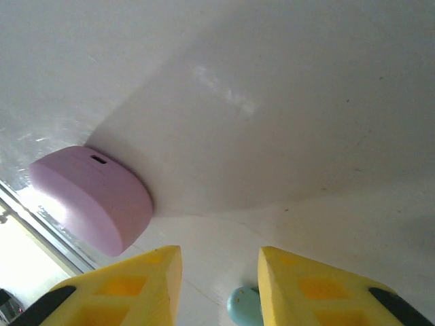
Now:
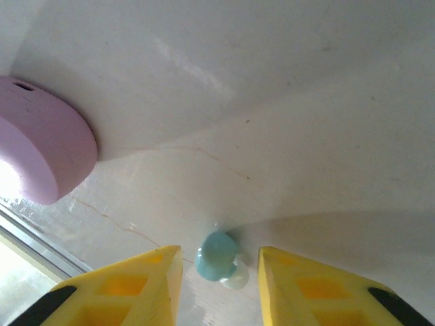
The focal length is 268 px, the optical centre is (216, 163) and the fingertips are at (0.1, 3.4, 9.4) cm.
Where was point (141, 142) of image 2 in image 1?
[193, 209]
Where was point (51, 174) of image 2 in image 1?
[116, 231]
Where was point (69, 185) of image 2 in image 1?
[130, 239]
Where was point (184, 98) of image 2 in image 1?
[232, 183]
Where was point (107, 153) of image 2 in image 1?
[161, 211]
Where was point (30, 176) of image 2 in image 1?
[101, 233]
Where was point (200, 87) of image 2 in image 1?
[246, 178]
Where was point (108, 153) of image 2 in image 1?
[162, 211]
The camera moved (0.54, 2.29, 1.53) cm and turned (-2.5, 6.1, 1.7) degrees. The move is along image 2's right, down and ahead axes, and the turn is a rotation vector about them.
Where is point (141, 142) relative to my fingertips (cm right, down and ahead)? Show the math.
In image 1: (193, 209)
Lens distortion: small
With the camera's turn undone = (193, 209) rotated by (2.5, -6.1, -1.7) degrees = (165, 199)
Parallax in y = 199 - 142 = 57 px
Pixels from centre = 199 - 163 = 36 px
Depth = (focal length * move down - pixels from centre * move ahead) / parallax = (268 * 2.29 - 36 * 1.53) / 57 = (613.72 - 55.08) / 57 = 558.64 / 57 = 9.8 cm
Right of the camera = (x - centre x) * depth / focal length = (141 - 216) * 9.8 / 268 = -2.7 cm
Down from the camera = (y - centre y) * depth / focal length = (142 - 163) * 9.8 / 268 = -0.8 cm
From the fingertips = (right, down, depth) - fingertips = (-2.7, -0.8, 9.8) - (0.1, 3.4, 9.4) = (-2.8, -4.2, 0.4) cm
Between the fingers? no
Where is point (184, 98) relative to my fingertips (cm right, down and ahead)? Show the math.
In image 1: (232, 183)
Lens distortion: small
With the camera's turn undone = (232, 183) rotated by (2.5, -6.1, -1.7) degrees = (204, 171)
Parallax in y = 171 - 98 = 73 px
Pixels from centre = 171 - 163 = 8 px
Depth = (focal length * move down - pixels from centre * move ahead) / parallax = (268 * 2.29 - 8 * 1.53) / 73 = (613.72 - 12.24) / 73 = 601.48 / 73 = 8.2 cm
Right of the camera = (x - centre x) * depth / focal length = (184 - 216) * 8.2 / 268 = -1.0 cm
Down from the camera = (y - centre y) * depth / focal length = (98 - 163) * 8.2 / 268 = -2.0 cm
From the fingertips = (right, down, depth) - fingertips = (-1.0, -2.0, 8.2) - (0.1, 3.4, 9.4) = (-1.1, -5.4, -1.2) cm
Between the fingers? no
